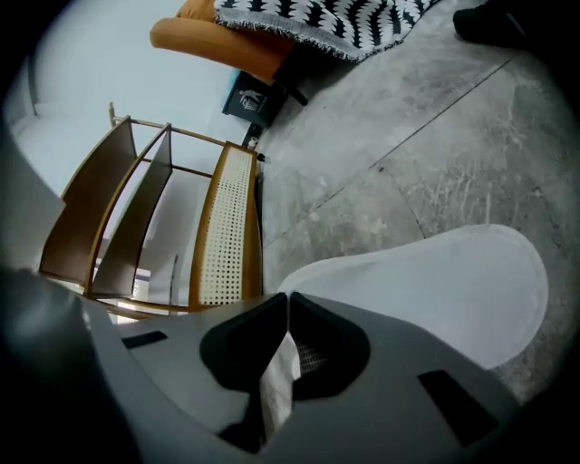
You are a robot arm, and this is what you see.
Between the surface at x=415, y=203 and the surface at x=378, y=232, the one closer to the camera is the surface at x=415, y=203.
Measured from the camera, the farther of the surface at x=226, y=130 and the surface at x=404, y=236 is the surface at x=226, y=130.
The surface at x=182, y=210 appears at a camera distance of 567 mm.
